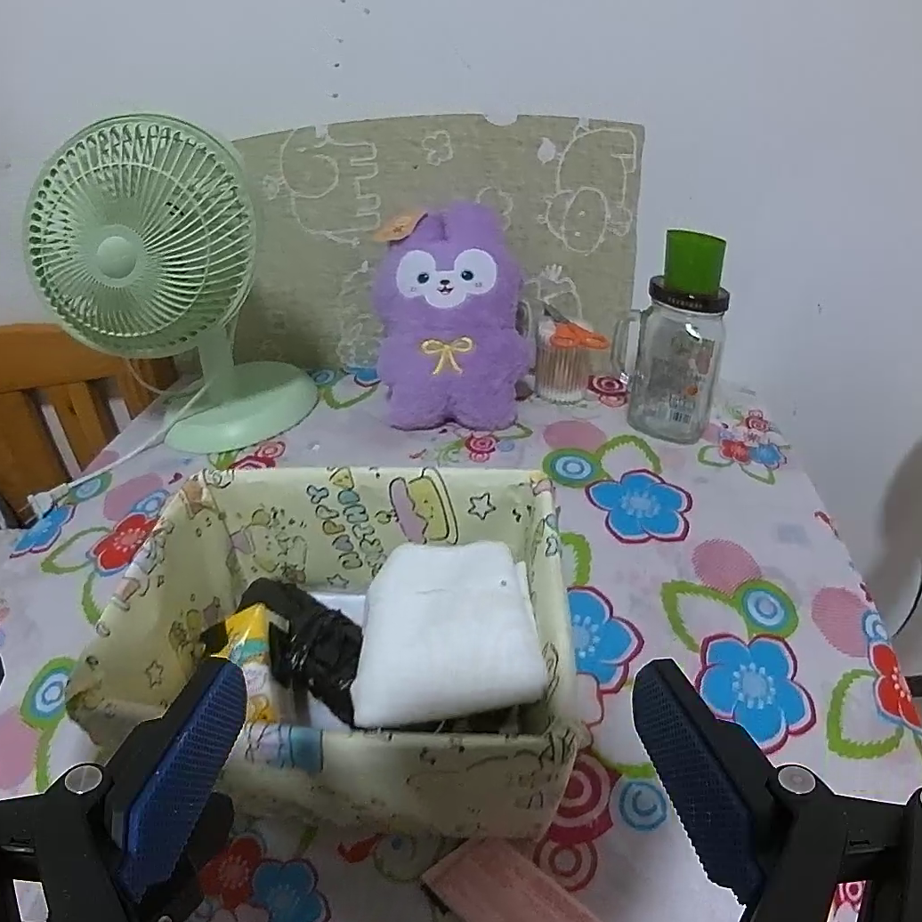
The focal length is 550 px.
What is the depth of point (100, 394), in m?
0.669
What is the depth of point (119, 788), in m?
0.067
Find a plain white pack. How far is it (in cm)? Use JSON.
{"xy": [449, 628], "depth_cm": 21.1}
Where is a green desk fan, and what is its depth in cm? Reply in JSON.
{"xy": [138, 234], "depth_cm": 32.1}
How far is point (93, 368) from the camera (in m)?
0.617
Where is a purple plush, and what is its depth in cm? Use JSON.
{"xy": [454, 355], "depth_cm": 46.1}
